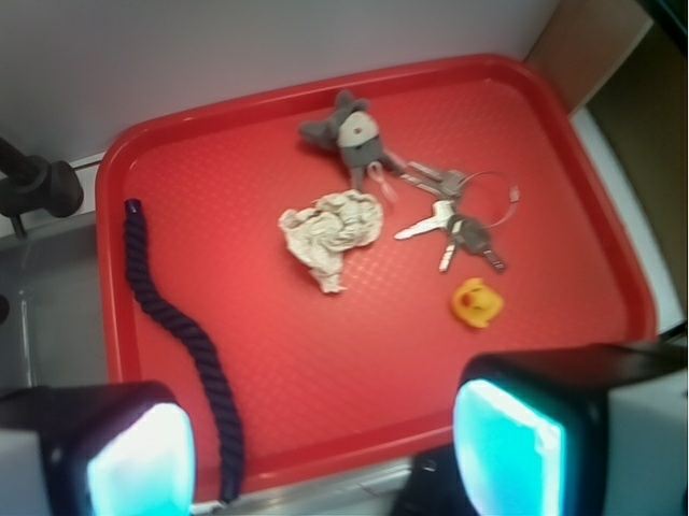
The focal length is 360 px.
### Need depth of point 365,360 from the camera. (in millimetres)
I'd say 258 mm.

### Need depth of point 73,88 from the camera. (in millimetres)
I'd say 262 mm.

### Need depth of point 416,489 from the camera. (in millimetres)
I'd say 231 mm.

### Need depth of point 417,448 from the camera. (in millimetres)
I'd say 234 mm.

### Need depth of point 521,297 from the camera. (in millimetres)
I'd say 271 mm.

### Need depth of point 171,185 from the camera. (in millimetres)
I'd say 298 mm.

